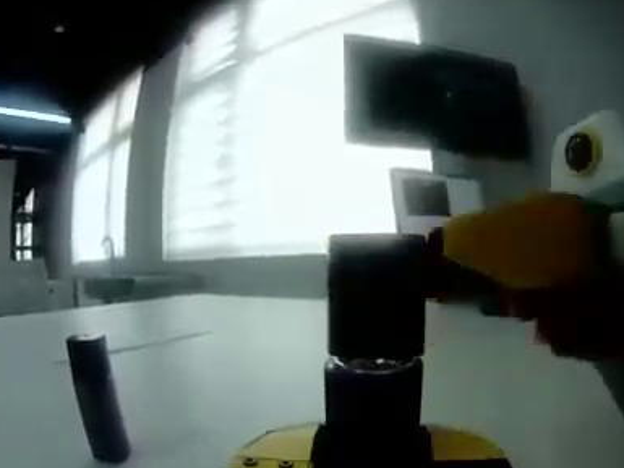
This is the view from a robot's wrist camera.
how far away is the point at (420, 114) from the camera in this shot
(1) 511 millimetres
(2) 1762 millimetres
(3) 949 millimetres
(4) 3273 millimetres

3

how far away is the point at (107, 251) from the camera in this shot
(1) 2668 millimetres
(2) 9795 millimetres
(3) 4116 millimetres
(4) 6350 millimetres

1

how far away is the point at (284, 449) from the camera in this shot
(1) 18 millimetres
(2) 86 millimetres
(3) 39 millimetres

2

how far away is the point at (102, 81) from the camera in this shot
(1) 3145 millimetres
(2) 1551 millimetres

1

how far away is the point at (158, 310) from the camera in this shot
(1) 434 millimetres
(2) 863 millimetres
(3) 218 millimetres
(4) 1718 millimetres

2

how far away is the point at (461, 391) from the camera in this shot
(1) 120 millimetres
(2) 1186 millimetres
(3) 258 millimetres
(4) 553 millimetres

3

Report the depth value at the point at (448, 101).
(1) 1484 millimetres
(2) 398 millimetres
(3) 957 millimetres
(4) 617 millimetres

3

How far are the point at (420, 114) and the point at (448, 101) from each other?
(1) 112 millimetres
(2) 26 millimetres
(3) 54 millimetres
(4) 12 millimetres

1

